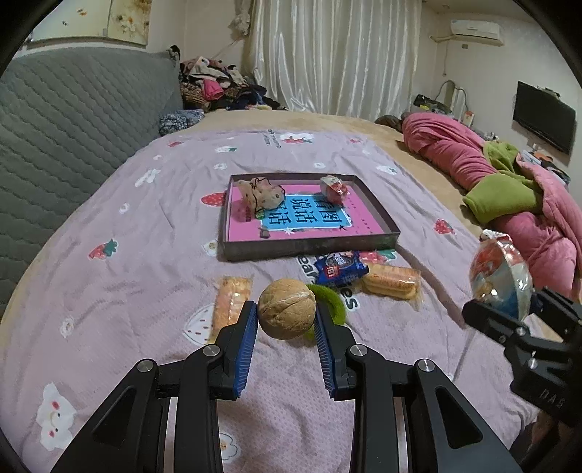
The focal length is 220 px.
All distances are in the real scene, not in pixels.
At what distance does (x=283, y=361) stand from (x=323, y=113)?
2731 millimetres

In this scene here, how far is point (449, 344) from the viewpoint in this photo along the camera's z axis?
226 mm

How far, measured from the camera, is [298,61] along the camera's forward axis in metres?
1.81

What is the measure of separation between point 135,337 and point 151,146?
781 mm

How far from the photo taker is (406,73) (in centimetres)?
201.4

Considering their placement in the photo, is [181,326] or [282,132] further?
[282,132]

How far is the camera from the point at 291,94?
80.73 inches

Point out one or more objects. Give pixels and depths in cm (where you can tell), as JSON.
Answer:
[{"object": "beige drawstring pouch", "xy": [262, 195], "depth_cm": 40.2}, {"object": "blue snack packet", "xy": [340, 267], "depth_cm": 29.1}, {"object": "tan walnut", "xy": [286, 304], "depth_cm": 10.6}, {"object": "shallow grey box", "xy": [309, 249], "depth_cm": 35.3}, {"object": "grey padded headboard", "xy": [73, 127]}]

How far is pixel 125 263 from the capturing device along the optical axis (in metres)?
0.29

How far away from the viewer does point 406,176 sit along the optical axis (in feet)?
2.06

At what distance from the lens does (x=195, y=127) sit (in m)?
1.01

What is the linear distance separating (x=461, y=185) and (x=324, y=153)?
1.867 ft

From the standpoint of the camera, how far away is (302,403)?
7.07 inches

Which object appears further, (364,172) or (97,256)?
(364,172)

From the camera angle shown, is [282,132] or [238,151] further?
[282,132]

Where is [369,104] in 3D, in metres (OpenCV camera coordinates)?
(1.060, -1.871, 2.318)

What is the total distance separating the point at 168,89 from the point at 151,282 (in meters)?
1.42

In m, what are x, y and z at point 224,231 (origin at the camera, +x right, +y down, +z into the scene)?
(-0.100, -0.029, 0.344)
